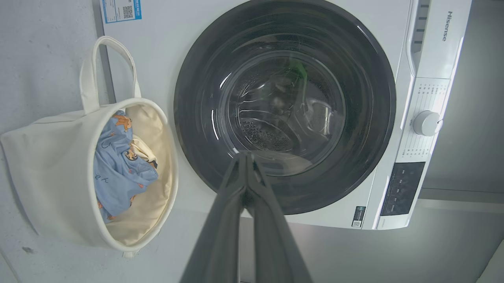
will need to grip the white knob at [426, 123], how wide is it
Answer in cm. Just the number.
4.7

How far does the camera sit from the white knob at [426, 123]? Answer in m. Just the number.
0.389

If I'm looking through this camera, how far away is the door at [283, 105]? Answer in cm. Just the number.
48.3

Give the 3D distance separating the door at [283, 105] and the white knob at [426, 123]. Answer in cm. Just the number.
30.5

